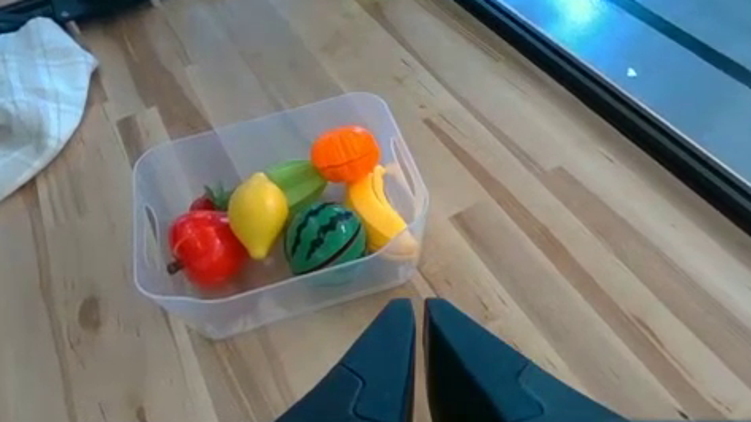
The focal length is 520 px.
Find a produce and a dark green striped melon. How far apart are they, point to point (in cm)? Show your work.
Produce: pixel (258, 207), depth ≈ 37.1 cm
Dark green striped melon: pixel (324, 237), depth ≈ 36.5 cm
Difference in the image plane ≈ 5.3 cm
Depth difference = 37.1 − 36.5 = 0.6 cm
Distance = √(difference in the image plane² + depth difference²) = √(5.3² + 0.6²) = 5.3 cm
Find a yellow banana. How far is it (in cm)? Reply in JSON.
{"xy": [367, 197], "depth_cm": 39.5}
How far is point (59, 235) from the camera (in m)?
0.462
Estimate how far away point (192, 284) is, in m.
0.410
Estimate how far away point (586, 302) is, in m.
0.374
